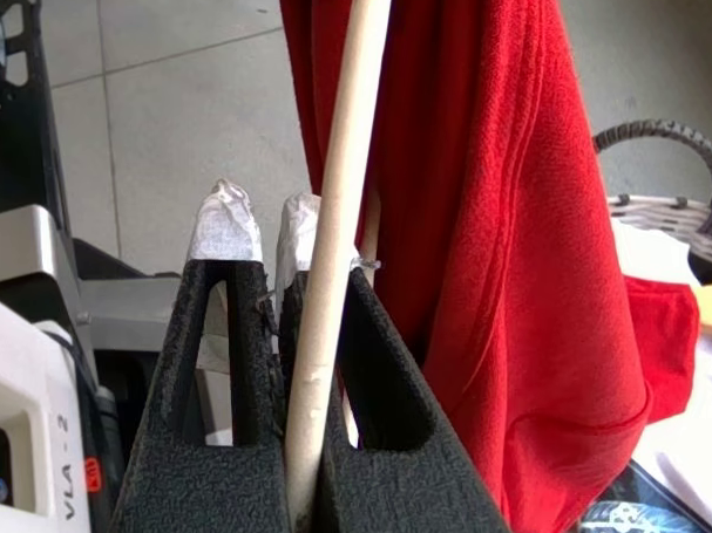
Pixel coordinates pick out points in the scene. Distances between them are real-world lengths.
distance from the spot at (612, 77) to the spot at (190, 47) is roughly 60.1 cm
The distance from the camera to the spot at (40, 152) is 52.4 cm.
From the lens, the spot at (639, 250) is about 62.7 cm away.
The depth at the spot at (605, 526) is 52.4 cm.
